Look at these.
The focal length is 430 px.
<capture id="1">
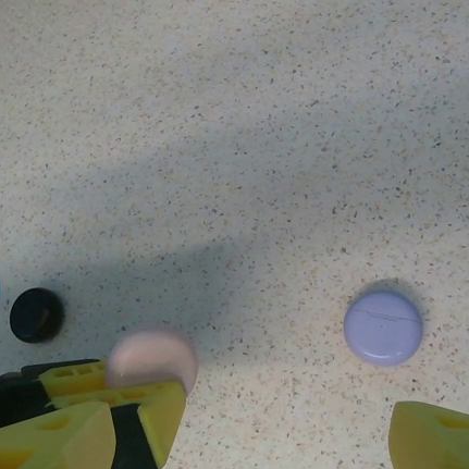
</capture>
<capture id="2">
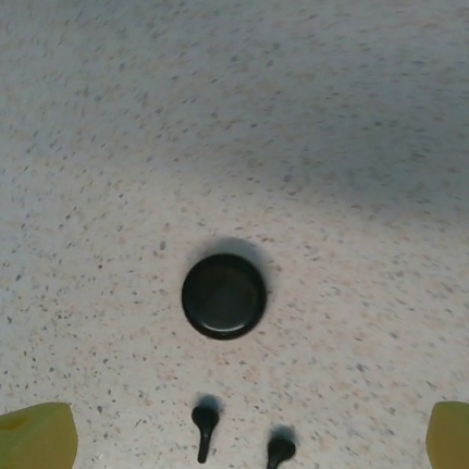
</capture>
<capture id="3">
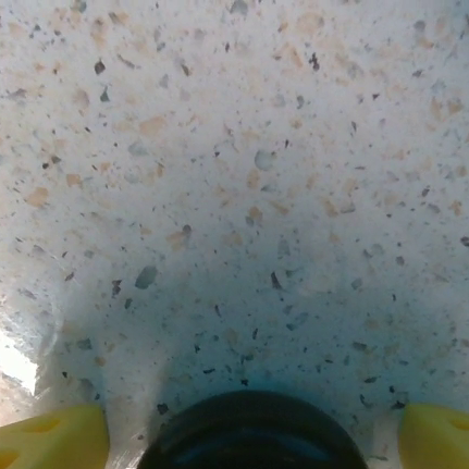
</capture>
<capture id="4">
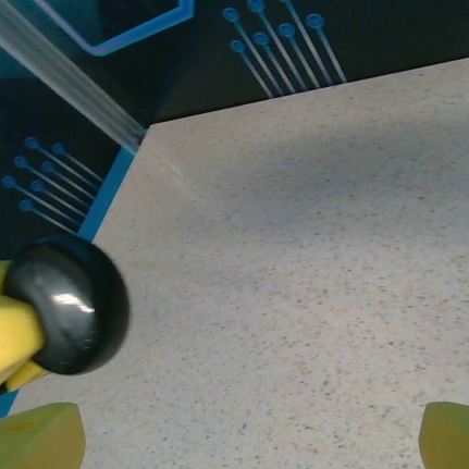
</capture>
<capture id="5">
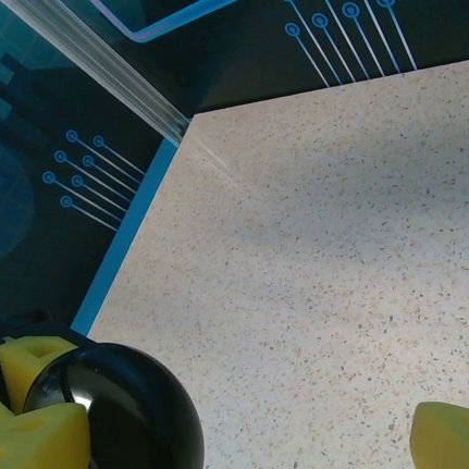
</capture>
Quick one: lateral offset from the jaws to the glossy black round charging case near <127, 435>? left 1.1 inches
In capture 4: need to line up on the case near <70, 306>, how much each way left 2.2 inches / up 0.0 inches
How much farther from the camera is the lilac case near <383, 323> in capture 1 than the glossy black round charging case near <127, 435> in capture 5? 6.9 inches
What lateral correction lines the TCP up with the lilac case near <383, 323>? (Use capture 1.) right 3.4 inches
